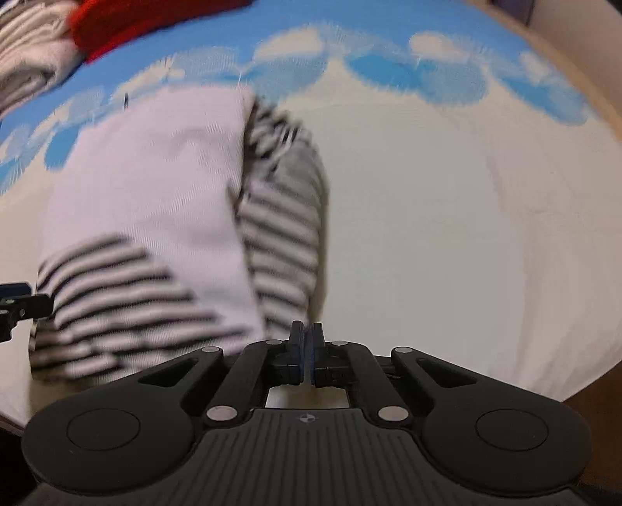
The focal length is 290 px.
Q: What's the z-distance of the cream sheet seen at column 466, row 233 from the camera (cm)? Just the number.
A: 24.4
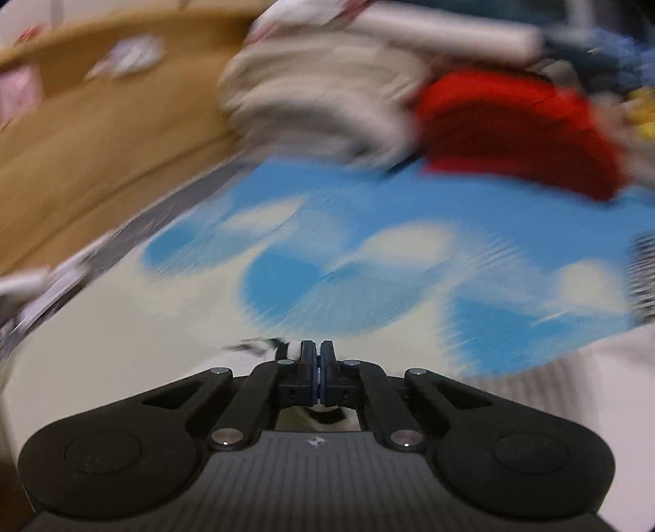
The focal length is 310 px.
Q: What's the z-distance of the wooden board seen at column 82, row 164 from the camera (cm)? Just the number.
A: 50.3
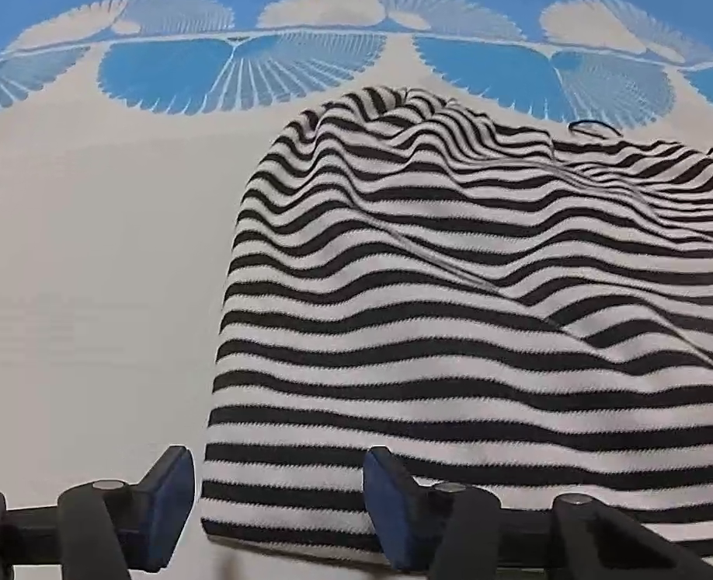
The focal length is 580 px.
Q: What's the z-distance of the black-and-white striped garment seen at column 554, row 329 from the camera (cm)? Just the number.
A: 22.4
